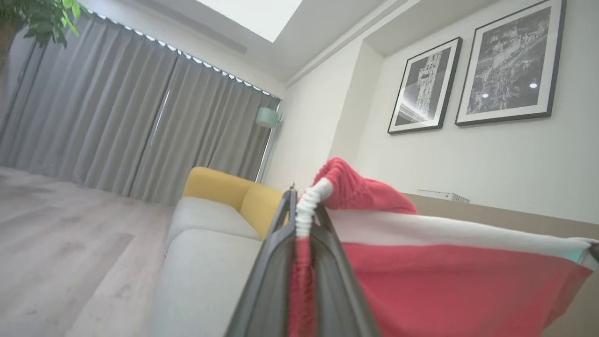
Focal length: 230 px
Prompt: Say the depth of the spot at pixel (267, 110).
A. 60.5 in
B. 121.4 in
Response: B. 121.4 in

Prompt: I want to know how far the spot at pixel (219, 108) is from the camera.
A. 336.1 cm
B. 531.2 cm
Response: A. 336.1 cm

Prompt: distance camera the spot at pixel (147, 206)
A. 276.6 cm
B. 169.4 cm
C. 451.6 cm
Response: A. 276.6 cm

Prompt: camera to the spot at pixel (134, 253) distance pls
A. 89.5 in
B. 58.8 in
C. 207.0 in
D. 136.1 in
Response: B. 58.8 in

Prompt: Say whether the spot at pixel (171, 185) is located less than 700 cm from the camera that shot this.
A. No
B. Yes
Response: B. Yes

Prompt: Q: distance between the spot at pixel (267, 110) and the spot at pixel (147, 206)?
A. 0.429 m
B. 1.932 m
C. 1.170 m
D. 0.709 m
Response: B. 1.932 m

